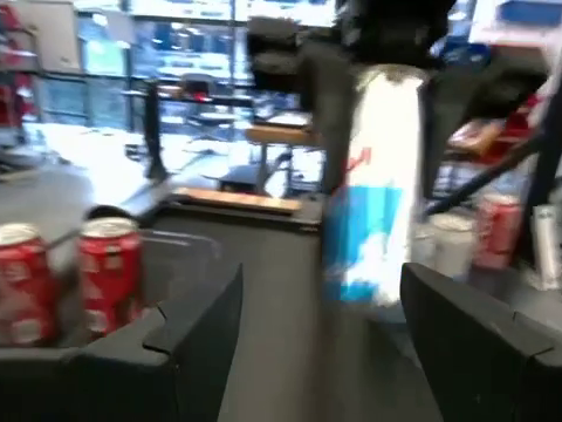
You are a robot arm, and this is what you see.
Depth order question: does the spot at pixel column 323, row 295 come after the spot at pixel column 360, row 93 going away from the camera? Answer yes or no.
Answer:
yes
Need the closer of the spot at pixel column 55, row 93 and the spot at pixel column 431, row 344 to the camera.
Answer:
the spot at pixel column 431, row 344
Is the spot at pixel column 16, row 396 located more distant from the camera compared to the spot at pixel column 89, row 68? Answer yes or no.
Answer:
no
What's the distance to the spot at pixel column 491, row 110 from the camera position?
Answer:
0.247 metres
